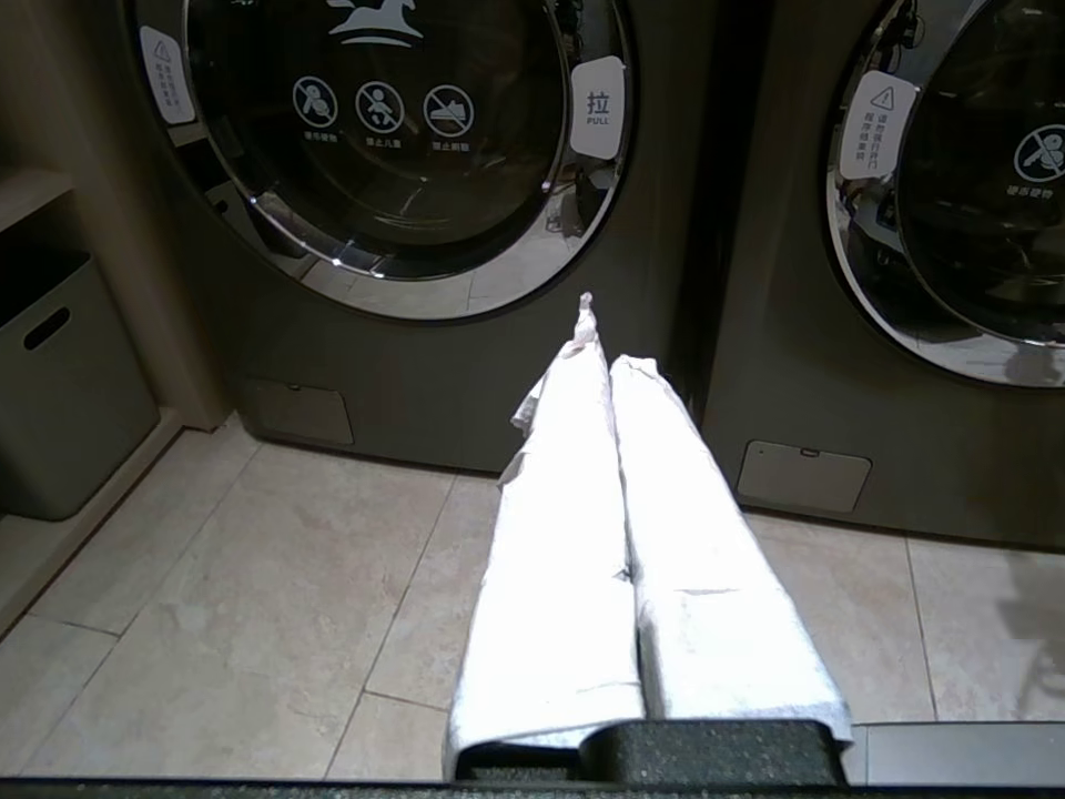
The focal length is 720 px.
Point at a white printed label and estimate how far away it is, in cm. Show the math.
Pixel: (882, 101)
Endpoints: (845, 119), (901, 136)
Size in pixels = sqrt((901 - 845)^2 + (136 - 119)^2) = 59 px
Physical size: about 5.5 cm
Depth = focal length * physical size / size in pixels = 720 * 5.5 / 59 = 67.1 cm
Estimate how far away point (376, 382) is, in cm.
104.1
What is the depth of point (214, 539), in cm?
105.5
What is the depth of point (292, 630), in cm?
94.2
